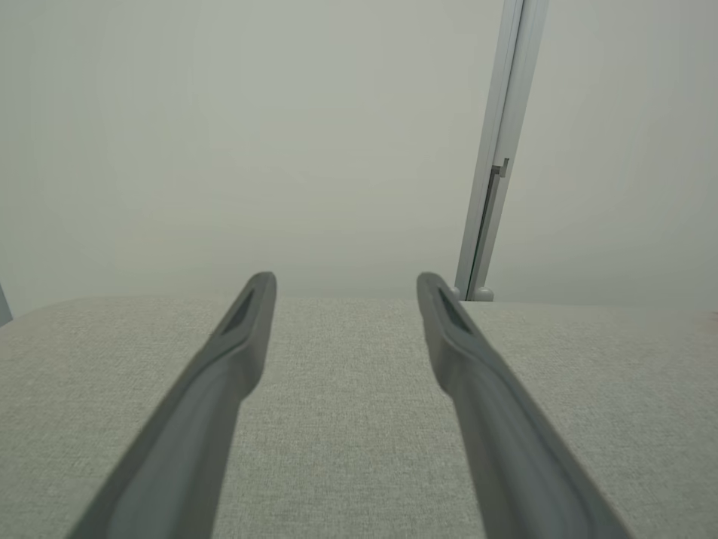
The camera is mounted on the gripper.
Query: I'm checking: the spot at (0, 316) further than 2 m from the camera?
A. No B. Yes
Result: A. No
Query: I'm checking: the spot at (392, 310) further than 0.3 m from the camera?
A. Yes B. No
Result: A. Yes
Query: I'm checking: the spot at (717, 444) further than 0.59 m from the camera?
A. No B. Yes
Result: A. No
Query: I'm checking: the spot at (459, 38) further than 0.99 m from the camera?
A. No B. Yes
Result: A. No
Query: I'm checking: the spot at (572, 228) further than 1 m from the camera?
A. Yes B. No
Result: B. No
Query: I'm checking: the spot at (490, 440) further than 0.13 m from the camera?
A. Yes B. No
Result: B. No
